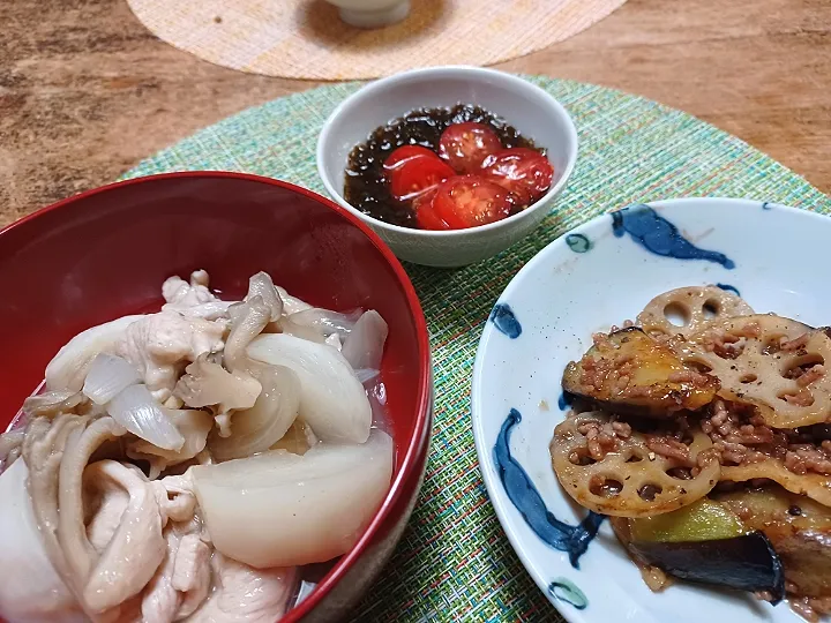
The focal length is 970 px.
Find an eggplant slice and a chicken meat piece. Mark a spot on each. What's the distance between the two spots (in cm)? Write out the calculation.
Eggplant slice: at (719, 562), depth ≈ 27.3 cm
Chicken meat piece: at (126, 535), depth ≈ 25.7 cm
Difference in the image plane ≈ 16.3 cm
Depth difference = 27.3 − 25.7 = 1.6 cm
Distance = √(difference in the image plane² + depth difference²) = √(16.3² + 1.6²) = 16.4 cm
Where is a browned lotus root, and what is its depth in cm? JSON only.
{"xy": [629, 467], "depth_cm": 29.7}
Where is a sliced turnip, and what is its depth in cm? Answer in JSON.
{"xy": [294, 502], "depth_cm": 25.8}
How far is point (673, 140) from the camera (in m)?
0.439
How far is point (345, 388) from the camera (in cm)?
28.8
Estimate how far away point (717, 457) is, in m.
0.292
